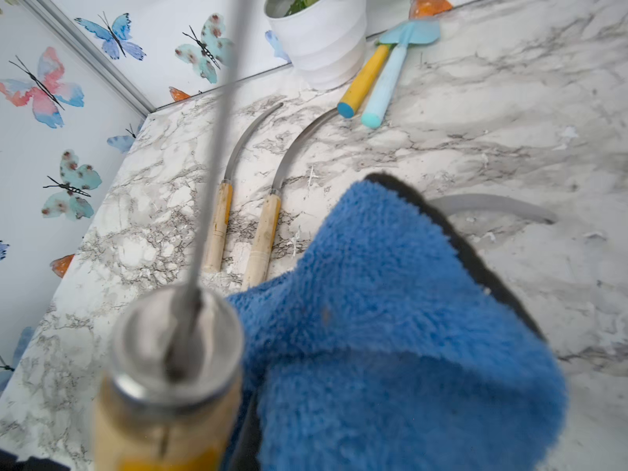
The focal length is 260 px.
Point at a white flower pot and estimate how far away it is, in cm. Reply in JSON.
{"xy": [321, 35], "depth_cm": 31.5}
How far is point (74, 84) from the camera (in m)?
0.581
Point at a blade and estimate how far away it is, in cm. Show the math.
Location: (332, 112)
Edges: (271, 186), (328, 110)
Apparent span = √((328 − 271)² + (186 − 110)²) = 95 px
Real span ≈ 13.1 cm
Depth = focal length × real span / apparent span = 260 × 13.1 / 95 = 35.9 cm
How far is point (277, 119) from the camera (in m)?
0.426
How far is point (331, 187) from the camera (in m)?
0.321
